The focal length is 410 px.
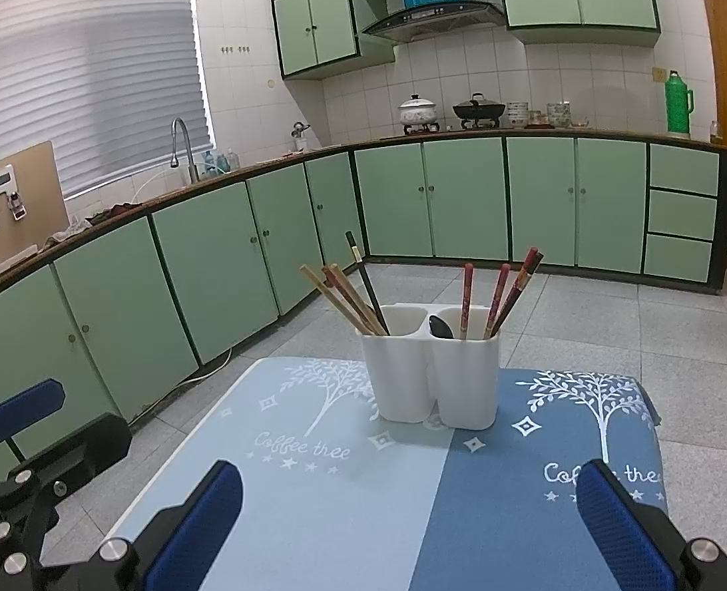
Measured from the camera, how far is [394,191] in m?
2.374

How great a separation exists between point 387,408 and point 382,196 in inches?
82.68

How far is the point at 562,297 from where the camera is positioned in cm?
176.7

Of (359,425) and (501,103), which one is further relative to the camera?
(501,103)

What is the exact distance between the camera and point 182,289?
5.125ft

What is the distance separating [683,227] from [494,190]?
3.310 feet

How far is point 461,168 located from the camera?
2095 millimetres

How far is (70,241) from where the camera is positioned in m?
1.146

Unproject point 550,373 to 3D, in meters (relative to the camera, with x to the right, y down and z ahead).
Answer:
(0.246, 0.099, 0.492)

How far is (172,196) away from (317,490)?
1.440m

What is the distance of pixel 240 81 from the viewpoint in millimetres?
2291

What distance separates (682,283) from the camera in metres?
1.618

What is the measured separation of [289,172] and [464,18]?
4.397 ft

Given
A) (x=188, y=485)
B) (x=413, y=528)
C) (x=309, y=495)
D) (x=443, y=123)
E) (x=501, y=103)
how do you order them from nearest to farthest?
1. (x=413, y=528)
2. (x=309, y=495)
3. (x=188, y=485)
4. (x=501, y=103)
5. (x=443, y=123)

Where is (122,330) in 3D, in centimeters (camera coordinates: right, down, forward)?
(-91.7, 10.0, 135.3)

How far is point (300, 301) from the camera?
225.5cm

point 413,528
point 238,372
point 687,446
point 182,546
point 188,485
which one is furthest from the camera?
point 238,372

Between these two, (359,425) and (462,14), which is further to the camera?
(462,14)

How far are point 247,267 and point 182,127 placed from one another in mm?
847

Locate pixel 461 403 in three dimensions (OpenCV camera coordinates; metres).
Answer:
(0.104, 0.115, 0.418)

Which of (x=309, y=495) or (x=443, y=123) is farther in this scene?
(x=443, y=123)

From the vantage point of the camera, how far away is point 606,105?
192.4 cm

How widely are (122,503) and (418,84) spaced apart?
2818 millimetres
